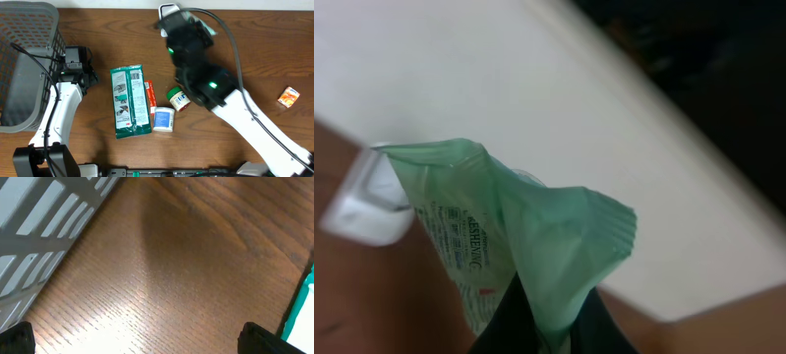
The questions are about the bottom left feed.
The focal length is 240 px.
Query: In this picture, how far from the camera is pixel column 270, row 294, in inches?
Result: Estimated at 8.2 inches.
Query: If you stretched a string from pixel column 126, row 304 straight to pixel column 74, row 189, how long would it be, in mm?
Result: They're about 113 millimeters apart.
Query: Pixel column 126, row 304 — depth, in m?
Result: It's about 0.213 meters away.
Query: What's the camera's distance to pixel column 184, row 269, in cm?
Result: 21.1 centimeters.
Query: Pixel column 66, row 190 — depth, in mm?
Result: Around 126 millimeters.
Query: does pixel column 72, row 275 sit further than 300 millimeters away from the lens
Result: Nope
